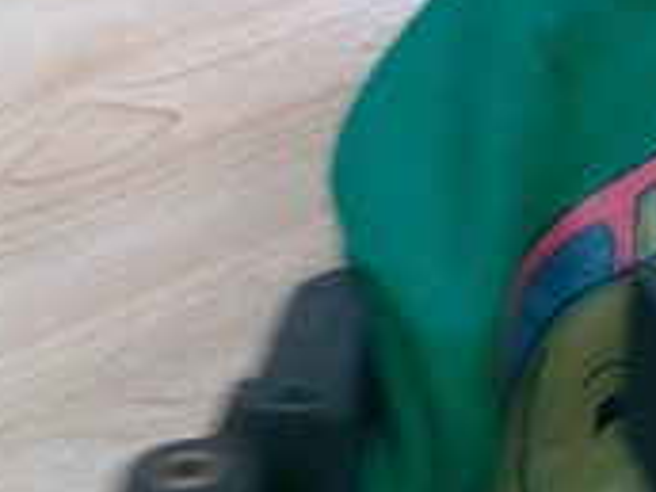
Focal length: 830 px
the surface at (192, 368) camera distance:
12.9 cm
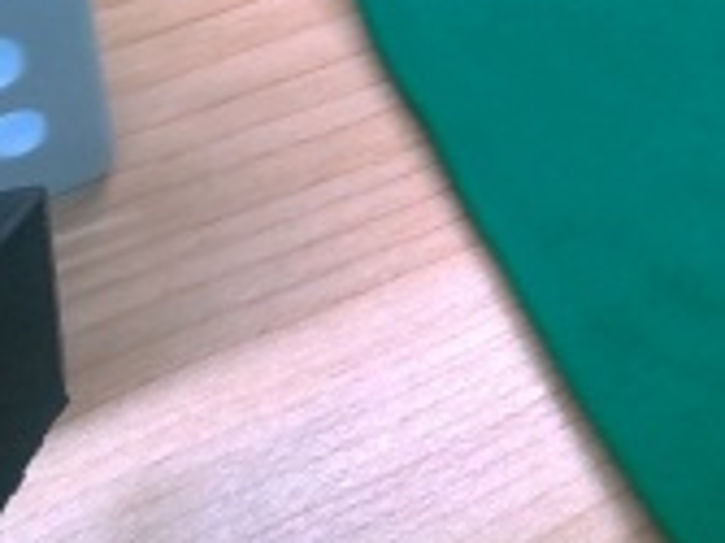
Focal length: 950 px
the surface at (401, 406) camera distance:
14.2 cm
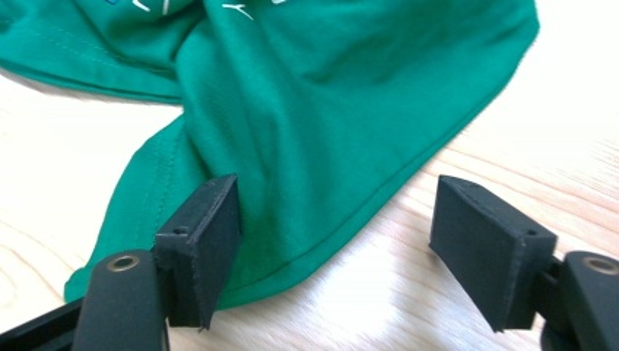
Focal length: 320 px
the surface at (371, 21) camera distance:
14.5 cm
